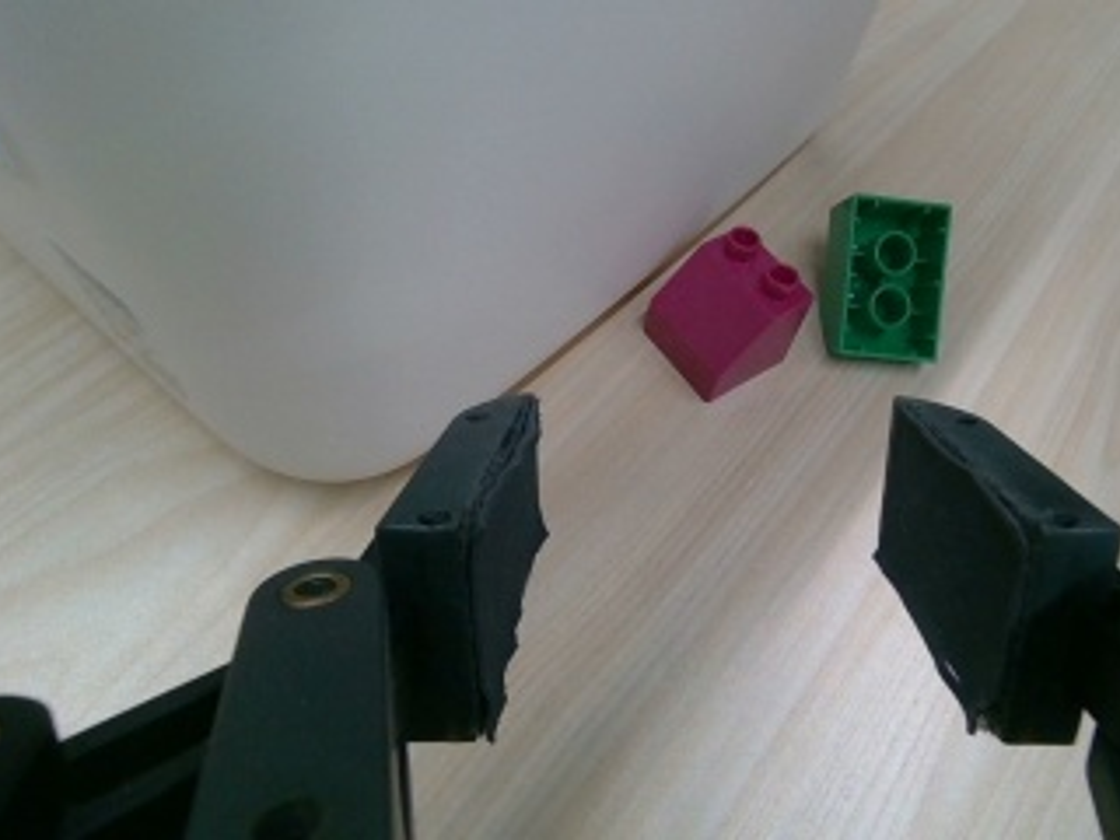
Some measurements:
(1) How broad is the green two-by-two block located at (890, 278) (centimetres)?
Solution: 3.7 cm
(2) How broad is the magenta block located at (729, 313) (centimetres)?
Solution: 4.2 cm
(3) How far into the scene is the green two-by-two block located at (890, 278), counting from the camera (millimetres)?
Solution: 233 mm
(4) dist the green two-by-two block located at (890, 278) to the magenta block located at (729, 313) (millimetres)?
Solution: 59 mm
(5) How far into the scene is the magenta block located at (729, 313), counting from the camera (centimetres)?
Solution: 20.8 cm
